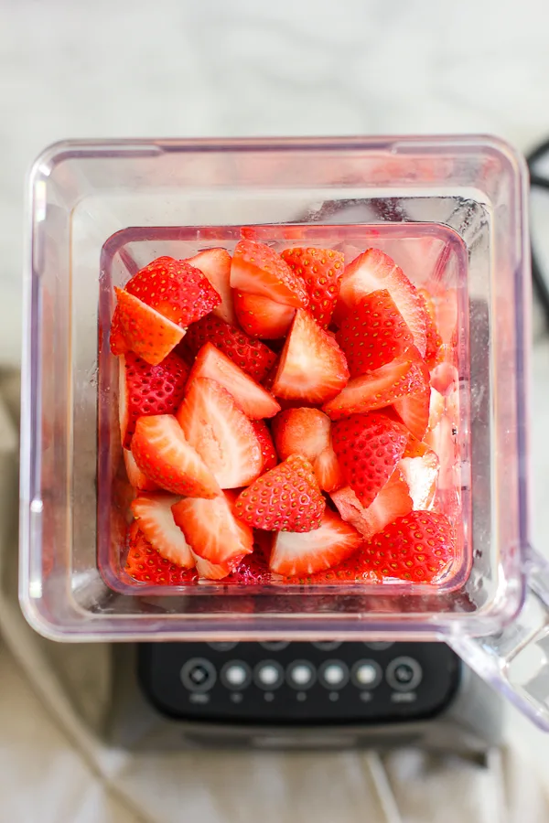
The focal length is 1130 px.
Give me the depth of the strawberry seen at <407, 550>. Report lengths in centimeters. Approximately 38.4 centimeters.
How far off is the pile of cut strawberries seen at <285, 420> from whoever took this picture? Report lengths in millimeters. About 391 millimeters.
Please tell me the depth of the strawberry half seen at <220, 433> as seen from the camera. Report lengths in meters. Maybe 0.380 meters.
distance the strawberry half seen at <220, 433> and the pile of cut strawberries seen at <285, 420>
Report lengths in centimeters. About 2.6 centimeters, straight-line.
